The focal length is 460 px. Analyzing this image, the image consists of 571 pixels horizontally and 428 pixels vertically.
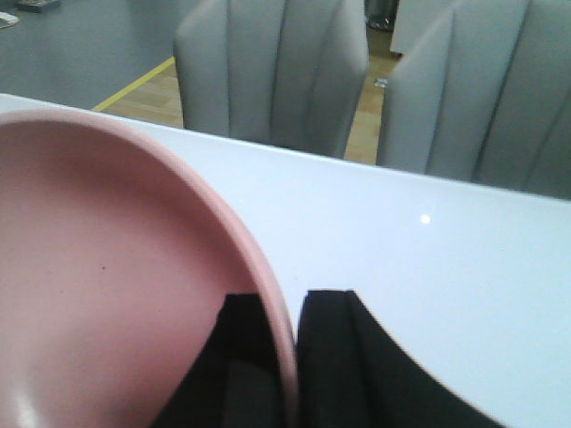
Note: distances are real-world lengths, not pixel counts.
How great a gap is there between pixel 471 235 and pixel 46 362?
20.66 inches

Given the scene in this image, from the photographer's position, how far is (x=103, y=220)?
145 mm

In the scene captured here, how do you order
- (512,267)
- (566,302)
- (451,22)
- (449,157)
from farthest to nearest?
(449,157) → (451,22) → (512,267) → (566,302)

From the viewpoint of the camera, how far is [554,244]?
566 millimetres

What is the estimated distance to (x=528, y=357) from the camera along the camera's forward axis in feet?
1.469

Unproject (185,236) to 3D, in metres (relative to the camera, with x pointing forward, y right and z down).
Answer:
(0.140, -0.030, 0.007)

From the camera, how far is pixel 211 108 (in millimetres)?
1193

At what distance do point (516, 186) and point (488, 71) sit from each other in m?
0.252

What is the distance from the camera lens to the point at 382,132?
3.328 feet

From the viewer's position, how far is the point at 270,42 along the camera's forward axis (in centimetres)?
111.4

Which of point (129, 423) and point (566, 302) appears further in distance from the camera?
point (566, 302)

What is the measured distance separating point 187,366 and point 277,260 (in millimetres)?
390

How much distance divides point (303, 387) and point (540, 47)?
1028mm

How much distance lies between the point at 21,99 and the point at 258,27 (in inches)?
21.61

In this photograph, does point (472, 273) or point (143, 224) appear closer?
point (143, 224)

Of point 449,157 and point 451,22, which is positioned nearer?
point 451,22

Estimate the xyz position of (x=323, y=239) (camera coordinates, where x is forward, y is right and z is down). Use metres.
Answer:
(0.566, 0.046, 0.032)

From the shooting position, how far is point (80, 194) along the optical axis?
13.9cm

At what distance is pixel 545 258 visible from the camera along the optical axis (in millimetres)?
548

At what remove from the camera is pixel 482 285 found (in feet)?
1.691

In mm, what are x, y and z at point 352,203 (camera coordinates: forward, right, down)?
(621, 90, -15)

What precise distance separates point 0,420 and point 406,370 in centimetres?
13.1

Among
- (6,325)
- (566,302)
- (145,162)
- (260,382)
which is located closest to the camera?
(260,382)
